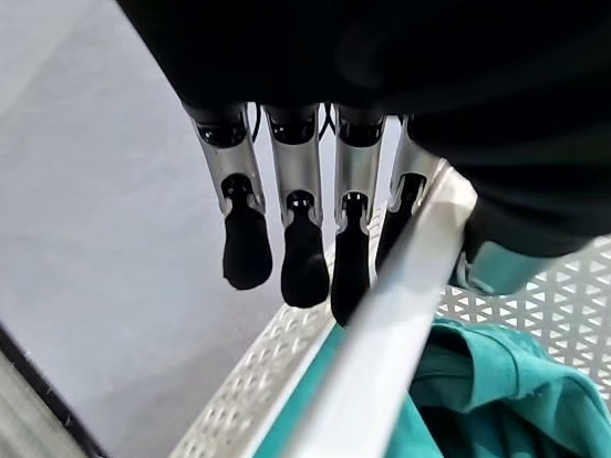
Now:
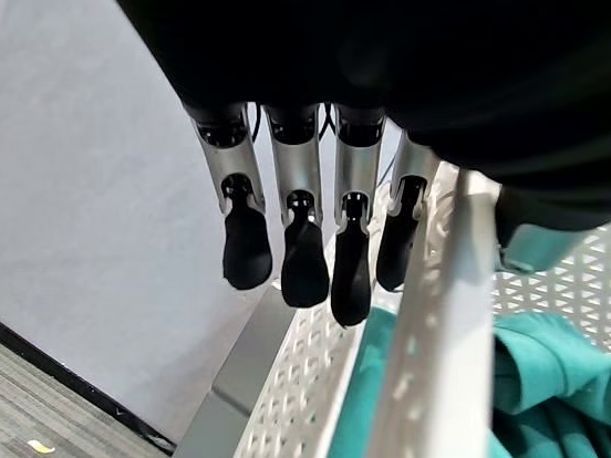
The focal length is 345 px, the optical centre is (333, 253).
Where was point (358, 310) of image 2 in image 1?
moved
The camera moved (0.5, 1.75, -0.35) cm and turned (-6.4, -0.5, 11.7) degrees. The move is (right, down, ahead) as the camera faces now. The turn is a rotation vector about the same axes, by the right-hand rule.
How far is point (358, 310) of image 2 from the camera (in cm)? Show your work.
Same point in image 1: it moved, so can't triangulate
Depth ≈ 12.0 cm
